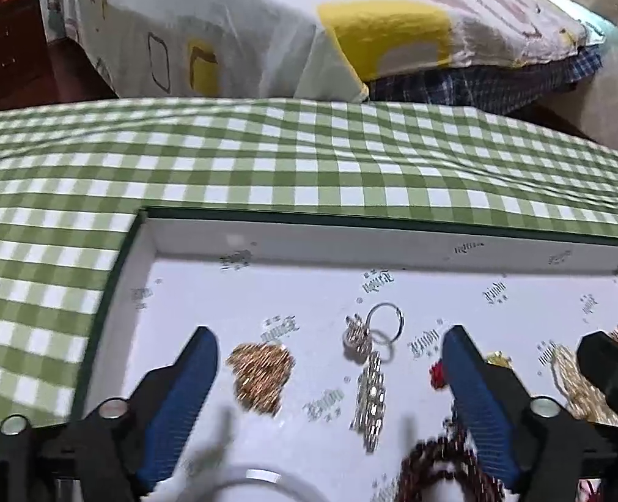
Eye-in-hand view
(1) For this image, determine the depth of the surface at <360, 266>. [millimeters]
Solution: about 206 mm
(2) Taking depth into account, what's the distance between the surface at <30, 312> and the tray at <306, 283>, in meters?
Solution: about 0.161 m
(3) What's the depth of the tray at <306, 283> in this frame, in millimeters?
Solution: about 197 mm
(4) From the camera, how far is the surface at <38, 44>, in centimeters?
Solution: about 126.1 cm
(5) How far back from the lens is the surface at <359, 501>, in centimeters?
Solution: about 13.0 cm
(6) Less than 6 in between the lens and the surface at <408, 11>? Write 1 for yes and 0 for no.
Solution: 0
